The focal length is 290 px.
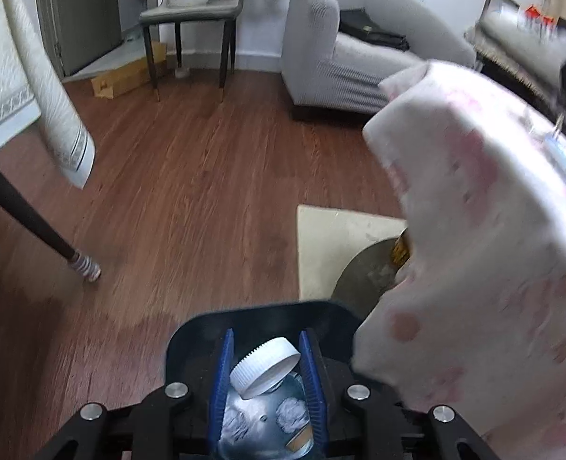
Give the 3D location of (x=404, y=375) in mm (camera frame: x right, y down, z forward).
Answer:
(112, 127, 221)

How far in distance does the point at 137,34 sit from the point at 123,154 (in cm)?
222.1

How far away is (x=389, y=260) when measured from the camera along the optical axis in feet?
1.818

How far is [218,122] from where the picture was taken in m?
1.055

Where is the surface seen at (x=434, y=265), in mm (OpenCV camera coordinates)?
(114, 24, 195)

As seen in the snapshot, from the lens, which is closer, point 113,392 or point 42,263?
point 113,392

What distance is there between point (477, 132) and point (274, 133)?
960mm

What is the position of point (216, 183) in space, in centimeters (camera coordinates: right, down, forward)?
(-19.1, -13.7, 82.9)

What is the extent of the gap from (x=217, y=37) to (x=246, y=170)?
3.405 ft

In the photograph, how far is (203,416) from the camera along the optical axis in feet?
0.210

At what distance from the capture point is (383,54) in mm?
876

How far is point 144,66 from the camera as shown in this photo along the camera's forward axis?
1267 millimetres

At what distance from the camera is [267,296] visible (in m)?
0.624

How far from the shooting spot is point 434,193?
196 mm

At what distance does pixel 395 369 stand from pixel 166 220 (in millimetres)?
662

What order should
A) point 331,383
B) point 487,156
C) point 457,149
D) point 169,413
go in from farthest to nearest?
point 457,149 > point 487,156 > point 331,383 > point 169,413

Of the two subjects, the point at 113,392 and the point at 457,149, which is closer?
the point at 457,149

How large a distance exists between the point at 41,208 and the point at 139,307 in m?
0.543

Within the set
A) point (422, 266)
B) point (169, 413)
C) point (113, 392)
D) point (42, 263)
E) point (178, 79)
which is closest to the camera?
point (169, 413)

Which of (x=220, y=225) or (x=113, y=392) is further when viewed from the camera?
(x=220, y=225)

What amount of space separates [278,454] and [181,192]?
69.9 centimetres

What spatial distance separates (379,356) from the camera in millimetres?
213

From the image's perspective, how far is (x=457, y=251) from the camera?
0.536 ft
